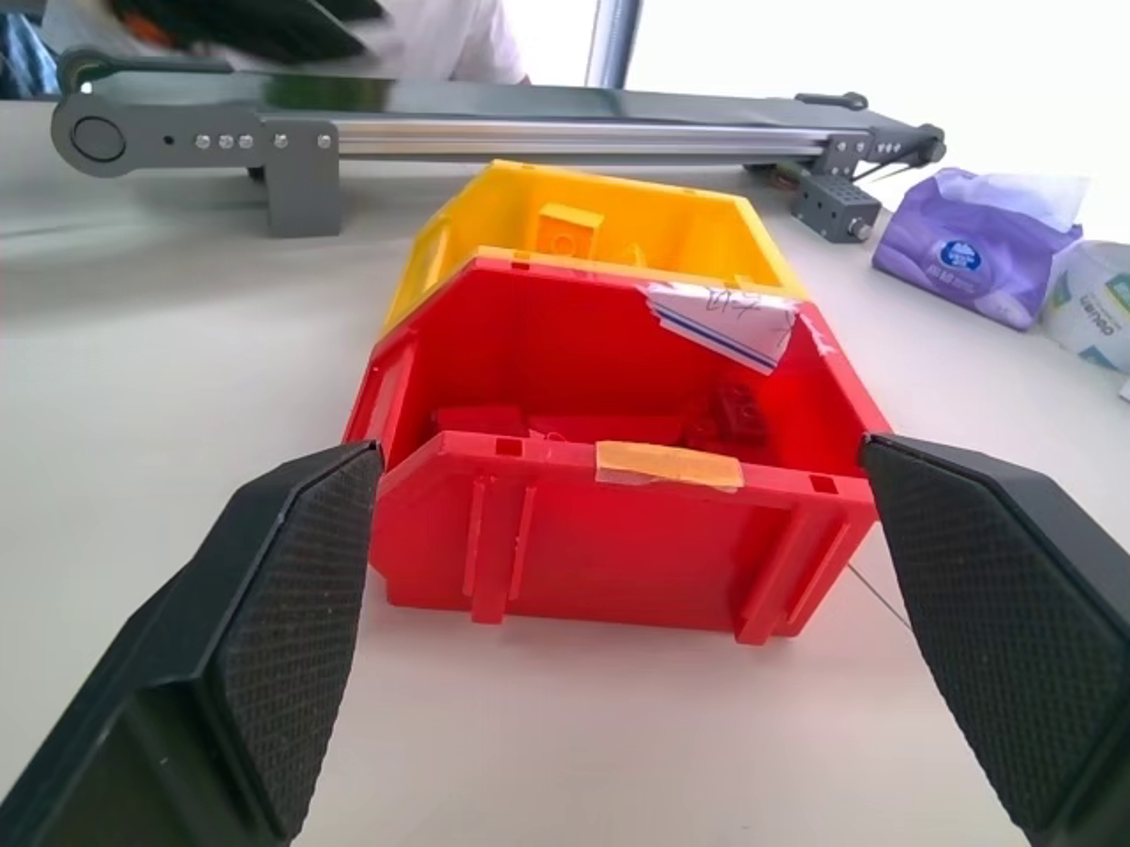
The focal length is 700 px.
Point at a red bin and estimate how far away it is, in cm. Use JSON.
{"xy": [594, 466], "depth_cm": 19.1}
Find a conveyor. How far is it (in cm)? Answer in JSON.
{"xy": [131, 113], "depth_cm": 35.9}
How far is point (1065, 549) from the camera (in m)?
0.07
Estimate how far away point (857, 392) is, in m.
0.24
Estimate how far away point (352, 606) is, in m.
0.09
